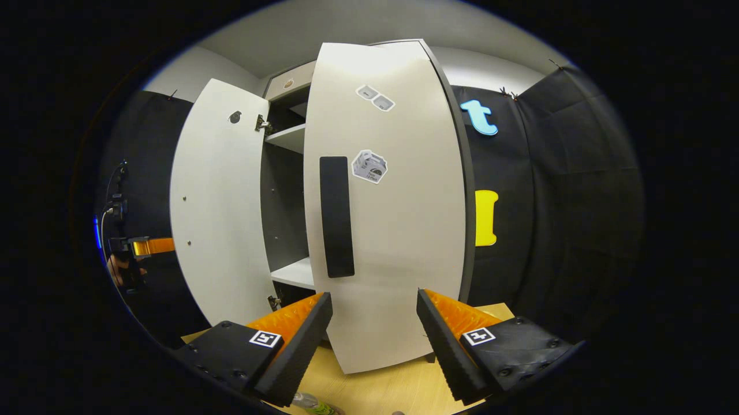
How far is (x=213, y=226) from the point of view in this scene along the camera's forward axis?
29.0cm

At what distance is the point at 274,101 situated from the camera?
423 millimetres

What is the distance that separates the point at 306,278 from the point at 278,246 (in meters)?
0.146

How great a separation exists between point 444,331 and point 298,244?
0.584 meters

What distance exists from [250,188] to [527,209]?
3.920 feet

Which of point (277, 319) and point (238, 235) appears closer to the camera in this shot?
point (277, 319)

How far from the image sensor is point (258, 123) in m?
0.394

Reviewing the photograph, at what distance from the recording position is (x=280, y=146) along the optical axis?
504 millimetres

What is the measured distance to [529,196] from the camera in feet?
2.370

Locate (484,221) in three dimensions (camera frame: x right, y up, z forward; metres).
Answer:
(0.565, -0.050, 0.793)

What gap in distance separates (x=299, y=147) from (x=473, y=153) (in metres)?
0.818

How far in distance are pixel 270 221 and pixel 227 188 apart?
0.578 feet

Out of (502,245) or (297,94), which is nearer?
(297,94)

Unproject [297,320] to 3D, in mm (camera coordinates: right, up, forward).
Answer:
(-47, -79, 93)

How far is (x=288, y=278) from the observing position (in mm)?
426

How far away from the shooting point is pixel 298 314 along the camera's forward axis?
0.328 feet

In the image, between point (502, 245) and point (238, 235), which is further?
point (502, 245)

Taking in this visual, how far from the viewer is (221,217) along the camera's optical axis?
311 millimetres

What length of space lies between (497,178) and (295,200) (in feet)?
3.058

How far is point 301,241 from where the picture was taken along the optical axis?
602 millimetres

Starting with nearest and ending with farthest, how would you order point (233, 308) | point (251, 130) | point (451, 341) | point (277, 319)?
point (451, 341) < point (277, 319) < point (233, 308) < point (251, 130)

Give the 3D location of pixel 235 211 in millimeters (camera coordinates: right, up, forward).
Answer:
(-320, 1, 353)

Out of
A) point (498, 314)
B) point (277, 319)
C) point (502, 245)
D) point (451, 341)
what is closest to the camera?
point (451, 341)
